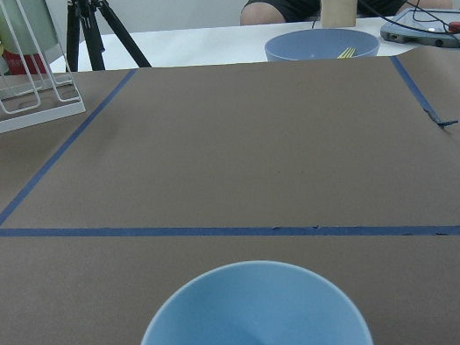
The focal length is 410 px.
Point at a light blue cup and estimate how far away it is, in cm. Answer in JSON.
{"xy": [251, 305], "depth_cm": 17.2}
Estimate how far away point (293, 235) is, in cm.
30.6
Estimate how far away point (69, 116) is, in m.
0.52
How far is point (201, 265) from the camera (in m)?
0.29
